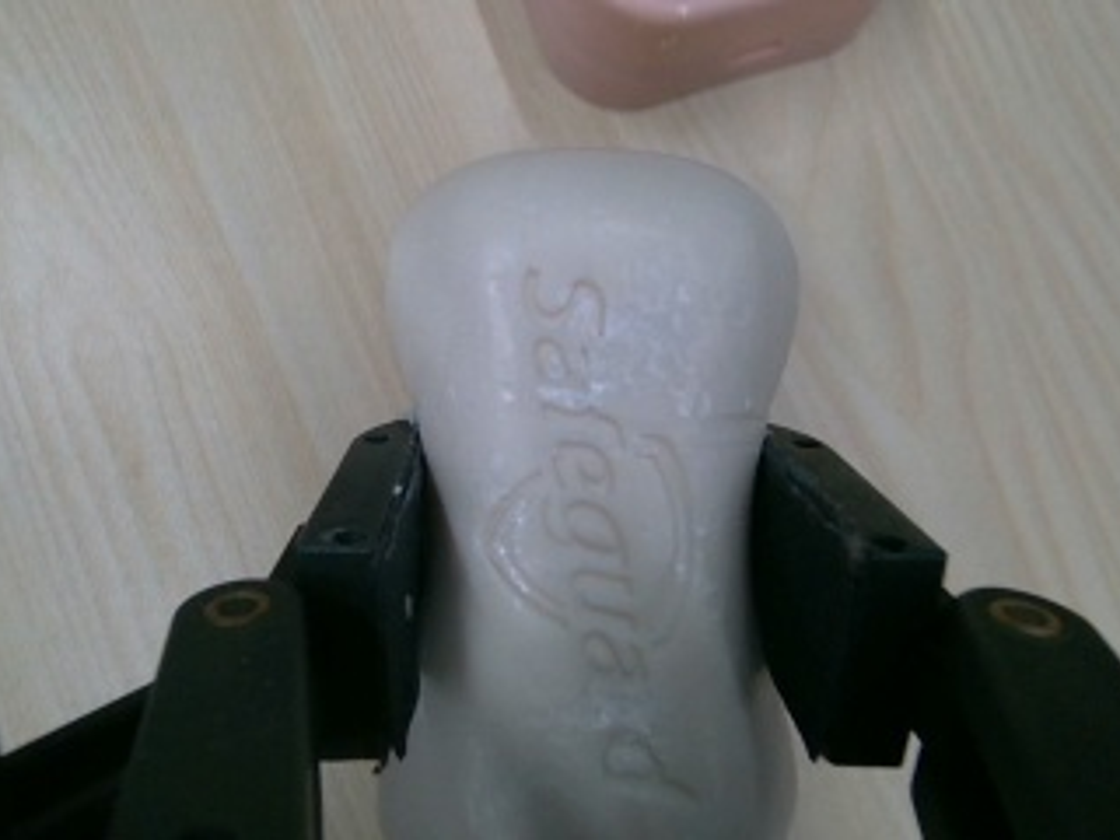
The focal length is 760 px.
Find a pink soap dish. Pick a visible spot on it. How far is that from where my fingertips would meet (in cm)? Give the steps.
Where the fingertips would meet: at (566, 463), depth ≈ 11.2 cm
Pink soap dish: at (635, 50), depth ≈ 16.0 cm
Ahead = object depth - fingertip depth = 16.0 - 11.2 = 4.8 cm
Right of the fingertips ≈ 1.8 cm
Down from the fingertips ≈ -8.4 cm
Distance = sqrt(ahead^2 + right^2 + down^2) = sqrt(4.8^2 + 1.8^2 + (-8.4)^2) = 9.8 cm
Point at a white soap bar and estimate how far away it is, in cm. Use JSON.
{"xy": [593, 271], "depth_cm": 6.9}
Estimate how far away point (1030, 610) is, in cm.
6.4
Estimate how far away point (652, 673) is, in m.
0.069
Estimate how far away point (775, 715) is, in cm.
7.8
